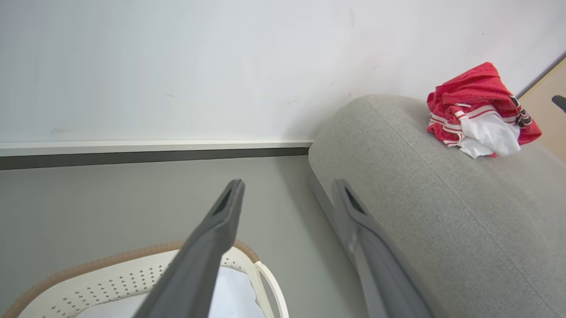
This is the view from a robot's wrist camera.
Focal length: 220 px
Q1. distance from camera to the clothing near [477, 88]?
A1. About 37.7 cm.

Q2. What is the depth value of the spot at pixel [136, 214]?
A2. About 45.8 cm.

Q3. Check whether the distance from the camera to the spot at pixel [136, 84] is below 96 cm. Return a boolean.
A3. True

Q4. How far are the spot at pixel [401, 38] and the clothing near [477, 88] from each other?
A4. About 27.6 cm.

